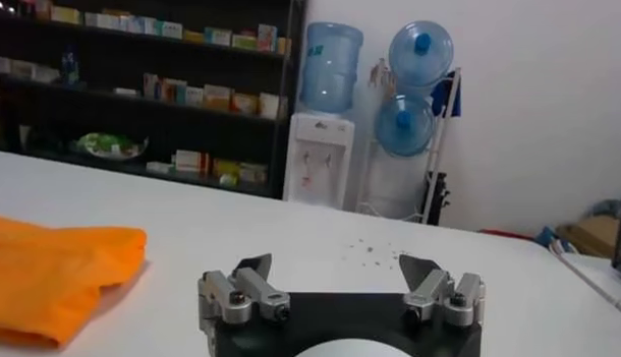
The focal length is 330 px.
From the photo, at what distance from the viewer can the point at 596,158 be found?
1.768 meters

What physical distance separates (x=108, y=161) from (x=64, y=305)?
181.2 centimetres

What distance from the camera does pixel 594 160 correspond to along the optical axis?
5.816ft

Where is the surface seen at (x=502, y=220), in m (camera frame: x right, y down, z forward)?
(1.130, 0.245, 1.915)

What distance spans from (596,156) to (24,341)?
7.706 ft

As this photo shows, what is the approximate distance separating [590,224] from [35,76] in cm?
314.5

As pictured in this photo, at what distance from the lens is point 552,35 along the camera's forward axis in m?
1.645

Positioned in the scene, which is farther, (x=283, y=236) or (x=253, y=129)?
(x=253, y=129)

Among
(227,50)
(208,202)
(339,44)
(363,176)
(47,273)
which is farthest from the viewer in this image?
(363,176)

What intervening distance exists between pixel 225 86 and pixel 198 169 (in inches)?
19.24

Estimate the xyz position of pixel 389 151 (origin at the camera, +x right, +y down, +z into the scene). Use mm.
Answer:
(369, -128, 1549)

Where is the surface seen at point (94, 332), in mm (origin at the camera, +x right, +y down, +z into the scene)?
(-193, 137, 299)

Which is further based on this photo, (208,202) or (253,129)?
(253,129)

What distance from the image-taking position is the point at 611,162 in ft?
5.786

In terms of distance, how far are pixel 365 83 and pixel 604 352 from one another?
1498mm

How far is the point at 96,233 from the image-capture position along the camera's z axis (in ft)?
1.328

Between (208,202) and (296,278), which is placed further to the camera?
(208,202)

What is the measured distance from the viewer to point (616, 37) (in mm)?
1615

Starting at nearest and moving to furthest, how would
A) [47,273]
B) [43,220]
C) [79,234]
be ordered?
[47,273]
[79,234]
[43,220]

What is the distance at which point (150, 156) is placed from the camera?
2.018 meters

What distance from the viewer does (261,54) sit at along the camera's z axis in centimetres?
162.9

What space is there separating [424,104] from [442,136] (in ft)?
0.551

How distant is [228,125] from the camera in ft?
6.278
